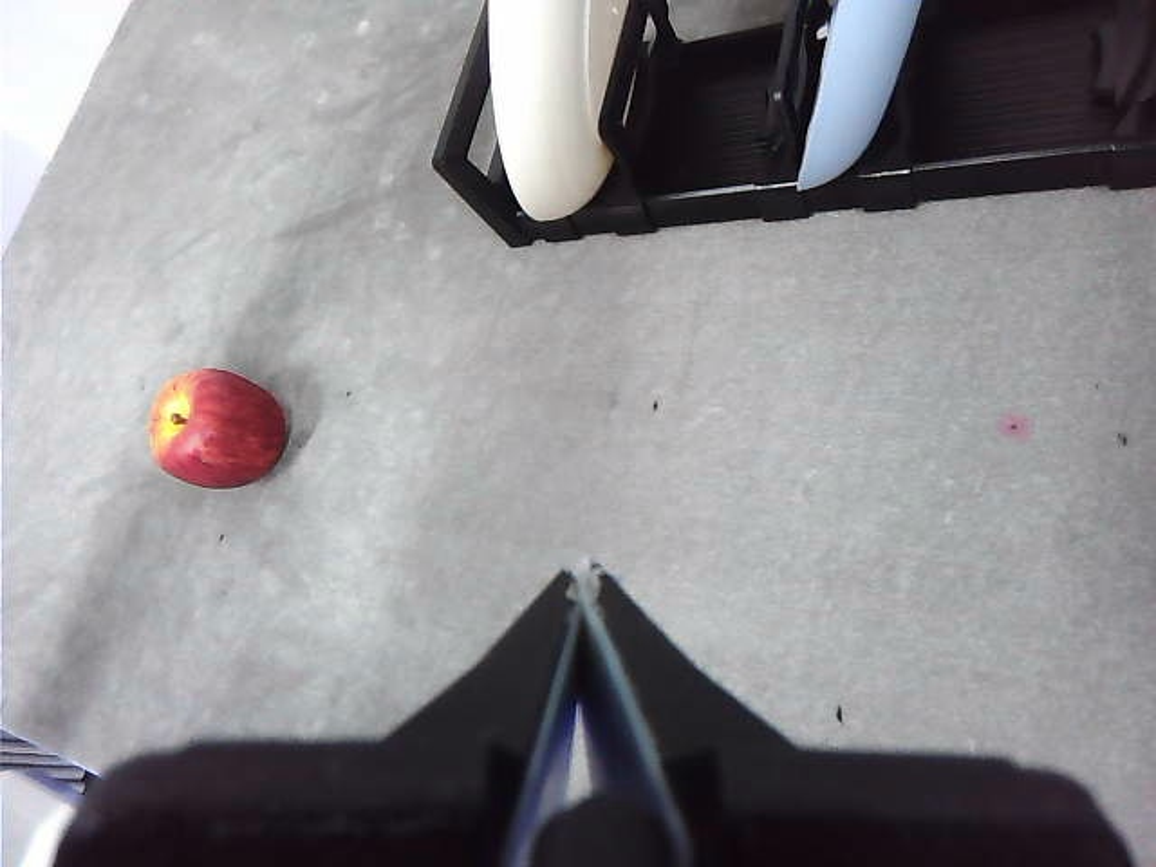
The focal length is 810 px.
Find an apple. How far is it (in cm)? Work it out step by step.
Pixel: (219, 432)
Edges: (217, 371), (217, 486)
Apparent size = 486 − 371 = 115 px
Actual size ≈ 7.0 cm
Depth = focal length × actual size / apparent size = 810 × 7.0 / 115 = 49.3 cm
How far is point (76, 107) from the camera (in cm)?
85.8
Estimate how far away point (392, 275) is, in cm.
53.7
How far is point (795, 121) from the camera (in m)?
0.40
